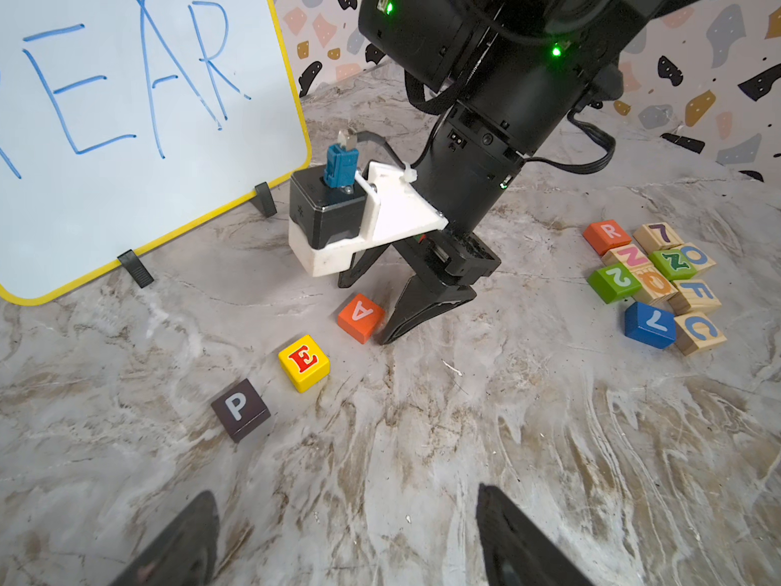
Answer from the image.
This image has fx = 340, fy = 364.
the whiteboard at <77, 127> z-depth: 252 mm
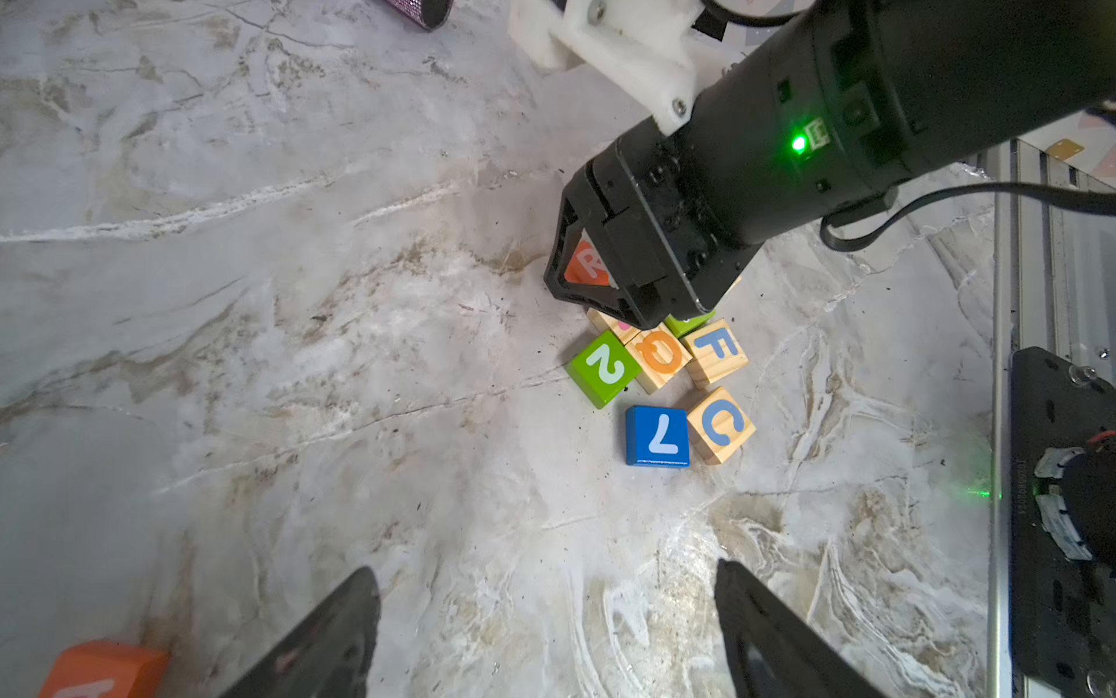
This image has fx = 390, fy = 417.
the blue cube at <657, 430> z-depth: 208 mm
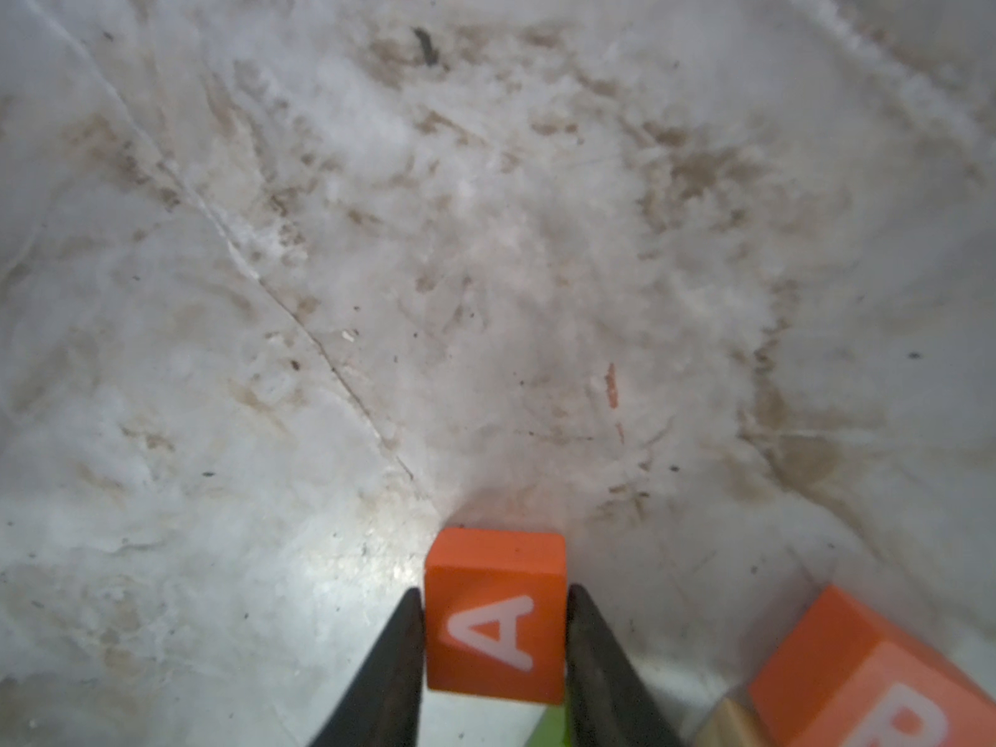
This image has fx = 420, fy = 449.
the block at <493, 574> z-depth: 85 mm
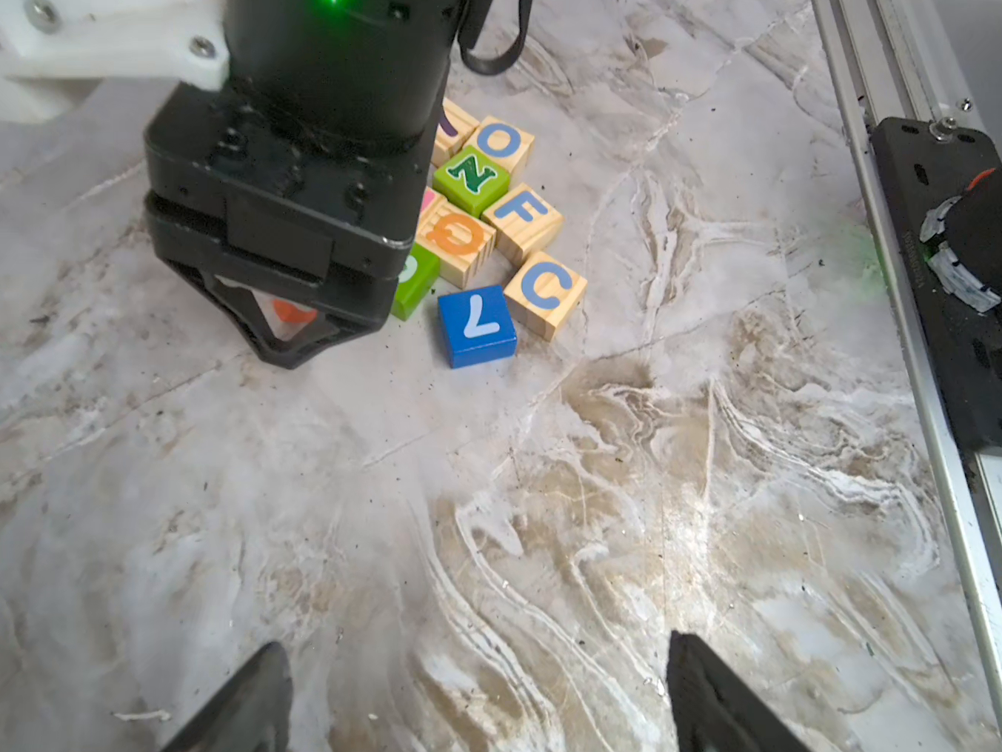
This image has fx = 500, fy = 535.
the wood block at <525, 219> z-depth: 247 mm
